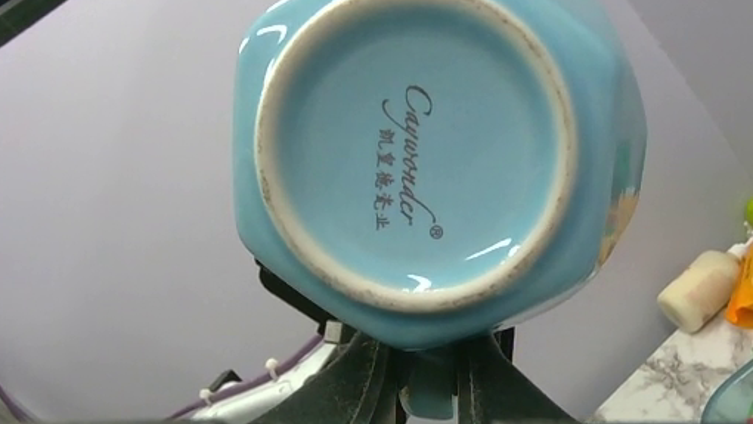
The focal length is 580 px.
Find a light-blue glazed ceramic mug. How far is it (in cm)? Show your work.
Position in the image: (440, 138)
Edge pixels: (243, 237), (622, 47)
Size in pixels = √((622 - 243)² + (237 - 47)²) = 424 px
Real size ≈ 6.7 cm
Distance = focal length · real size / size in pixels = 580 · 6.7 / 424 = 9.2 cm
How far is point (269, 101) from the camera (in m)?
0.086
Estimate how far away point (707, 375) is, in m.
0.800
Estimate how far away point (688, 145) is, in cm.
95.5
